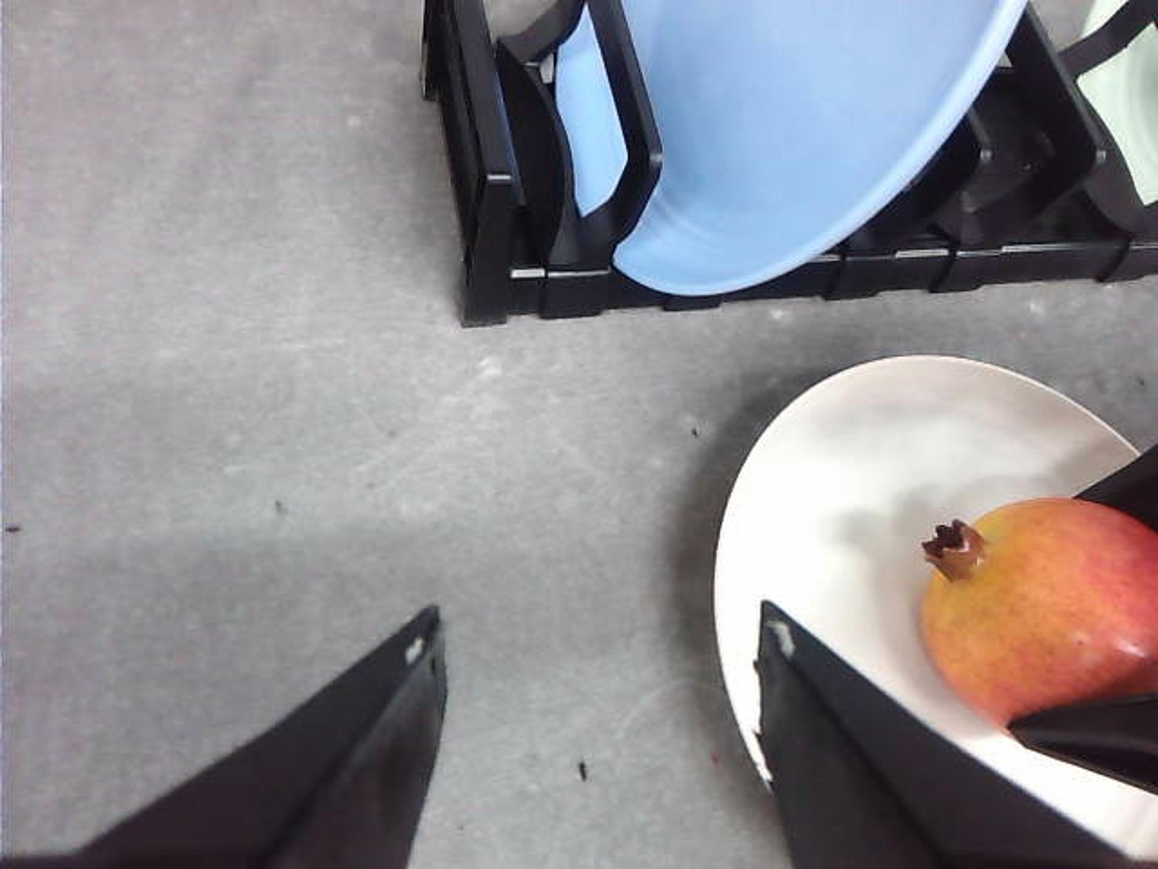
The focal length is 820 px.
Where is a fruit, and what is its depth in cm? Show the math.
Pixel: (1039, 611)
Edge pixels: (1039, 500), (1039, 710)
Size in the image = 710 - 500 = 210 px
True size: about 6.0 cm
Distance = focal length * true size / size in the image = 820 * 6.0 / 210 = 23.4 cm
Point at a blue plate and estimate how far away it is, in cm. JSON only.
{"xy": [802, 109], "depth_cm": 26.7}
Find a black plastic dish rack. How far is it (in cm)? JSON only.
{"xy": [1026, 198], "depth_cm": 34.2}
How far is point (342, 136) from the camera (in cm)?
32.8
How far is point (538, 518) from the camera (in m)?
0.283
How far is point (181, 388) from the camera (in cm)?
27.2
